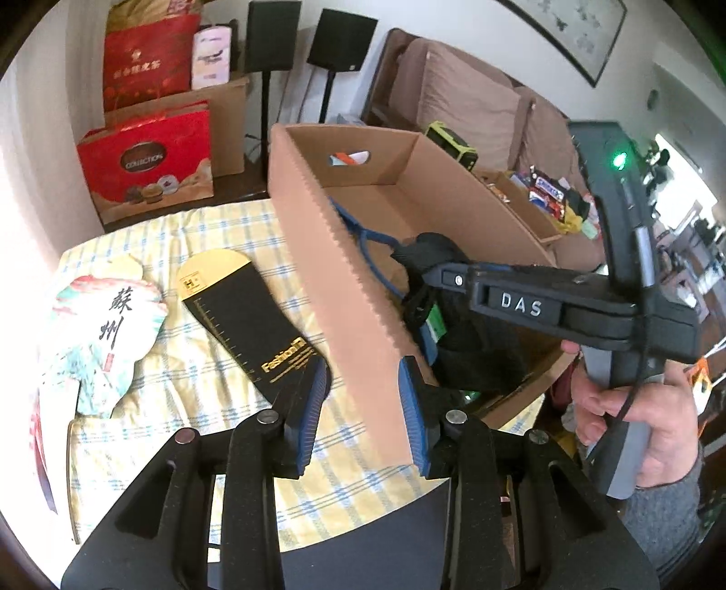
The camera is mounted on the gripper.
Query: How far is point (x=426, y=448) located from the brown cardboard box seen at (x=327, y=253) (cm)? A rough figure will do.
Result: 18
Query: How far back from the lens is point (x=391, y=467) (cm)? A rough figure will do.
Result: 21
Query: Distance from point (x=318, y=171) to the sofa seen at (x=472, y=95) (cm)? A rough figure will do.
Result: 82
Query: Estimate the depth separation of the sofa seen at (x=472, y=95) relative to the brown cardboard box seen at (x=327, y=253). In cm, please. A rough figure will do.
Result: 55
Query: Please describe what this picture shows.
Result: A hand holds a gripper device marked "DAS" over a table with a checked cloth, on which there are an open cardboard box containing dark items, a decorated fan-shaped object and a black insole-shaped object, with a sofa and speakers behind.
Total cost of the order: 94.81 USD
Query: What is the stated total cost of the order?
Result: The total cost of the order is 94.81 USD.
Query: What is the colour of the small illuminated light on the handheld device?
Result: The light is green.
